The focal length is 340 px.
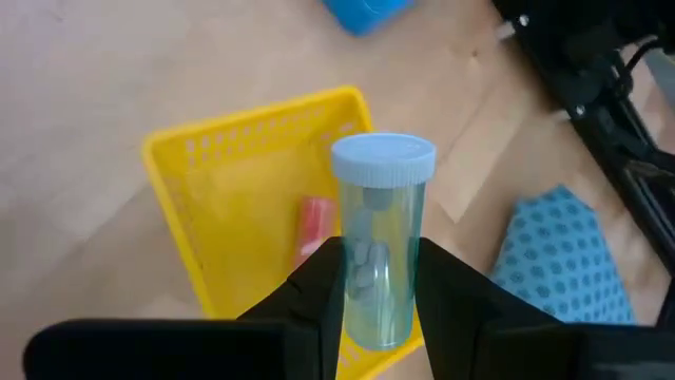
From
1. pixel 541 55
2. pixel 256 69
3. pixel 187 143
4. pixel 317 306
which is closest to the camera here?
pixel 317 306

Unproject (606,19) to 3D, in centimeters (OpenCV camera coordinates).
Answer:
(22.5, -14.7, 28.5)

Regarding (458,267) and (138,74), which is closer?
(458,267)

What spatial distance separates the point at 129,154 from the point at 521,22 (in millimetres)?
361

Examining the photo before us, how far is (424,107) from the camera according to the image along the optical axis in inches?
11.87

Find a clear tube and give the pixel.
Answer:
(381,248)

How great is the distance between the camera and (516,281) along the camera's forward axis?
28.3cm

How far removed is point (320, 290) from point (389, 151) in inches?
1.41

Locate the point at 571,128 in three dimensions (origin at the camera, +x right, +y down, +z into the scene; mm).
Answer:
(269, -77, 394)

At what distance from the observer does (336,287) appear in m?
0.079

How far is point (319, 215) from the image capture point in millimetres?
223

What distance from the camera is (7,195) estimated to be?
17.4cm

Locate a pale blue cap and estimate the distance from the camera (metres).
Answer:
(384, 159), 0.076 metres

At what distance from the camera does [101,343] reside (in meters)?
0.037

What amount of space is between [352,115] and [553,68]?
256mm

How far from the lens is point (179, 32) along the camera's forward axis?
0.705 feet

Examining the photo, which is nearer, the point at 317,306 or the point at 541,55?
the point at 317,306

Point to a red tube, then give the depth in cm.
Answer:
(312, 221), 22.3 cm

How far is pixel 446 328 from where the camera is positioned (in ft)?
0.242

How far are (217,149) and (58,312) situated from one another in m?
0.121
